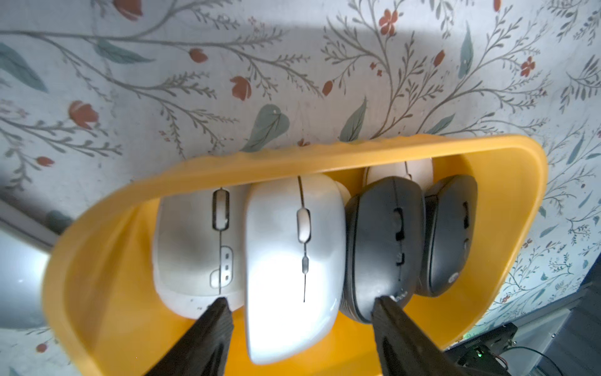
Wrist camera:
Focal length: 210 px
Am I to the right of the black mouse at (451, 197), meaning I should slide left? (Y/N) N
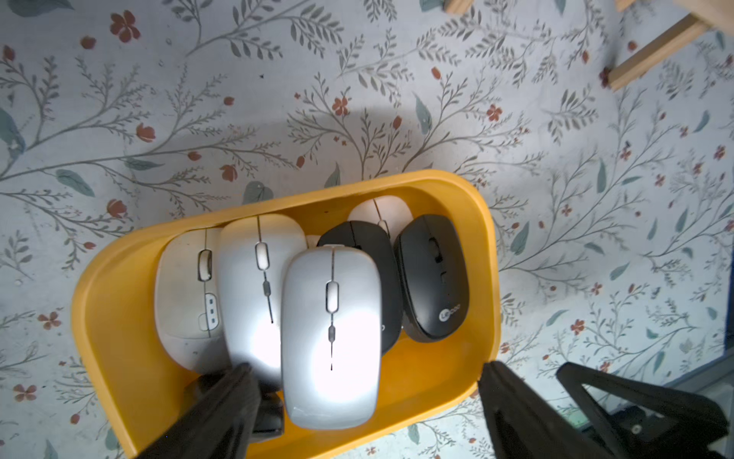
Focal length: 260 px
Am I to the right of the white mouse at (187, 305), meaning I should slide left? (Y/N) Y
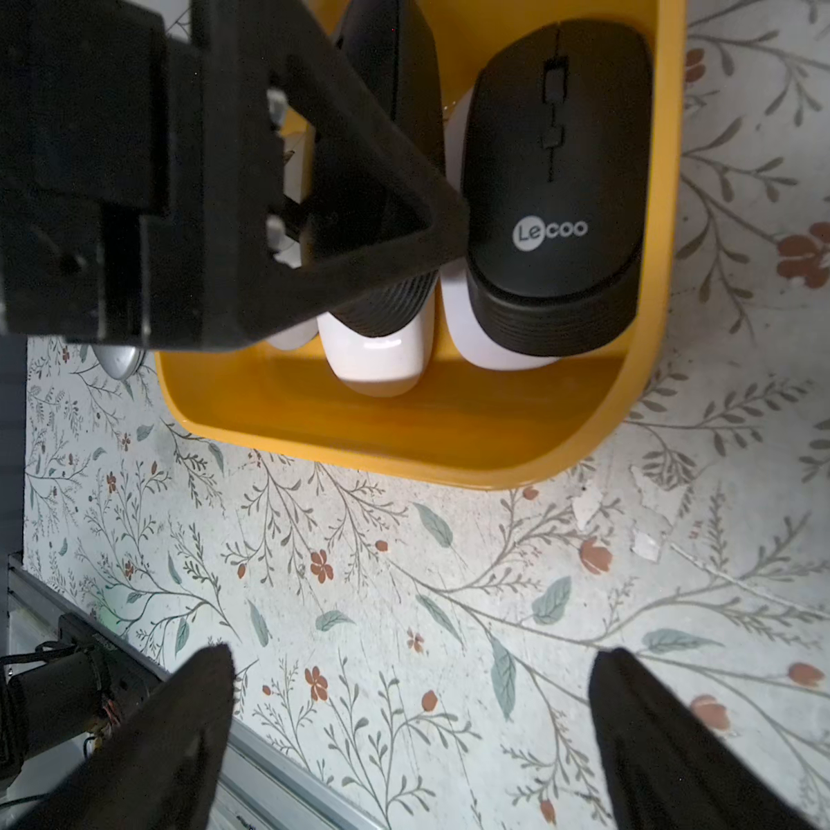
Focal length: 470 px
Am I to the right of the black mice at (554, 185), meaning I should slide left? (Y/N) N
